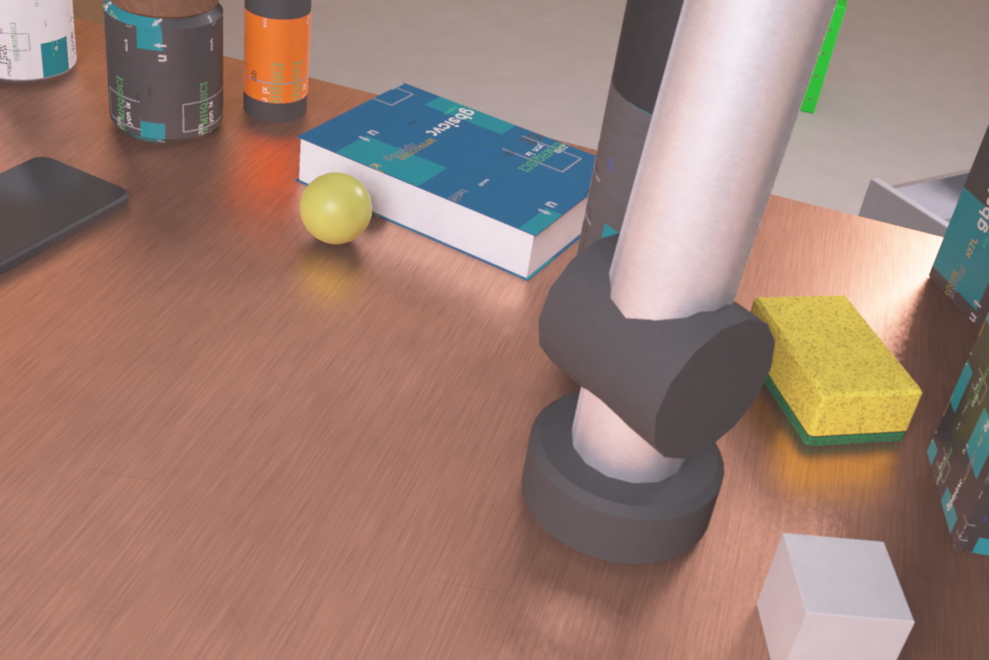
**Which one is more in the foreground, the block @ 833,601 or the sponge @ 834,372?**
The block.

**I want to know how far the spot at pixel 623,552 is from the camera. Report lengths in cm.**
~53 centimeters.

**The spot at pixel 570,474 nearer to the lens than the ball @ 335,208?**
Yep.

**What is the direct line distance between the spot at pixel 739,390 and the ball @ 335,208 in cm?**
~29 centimeters.

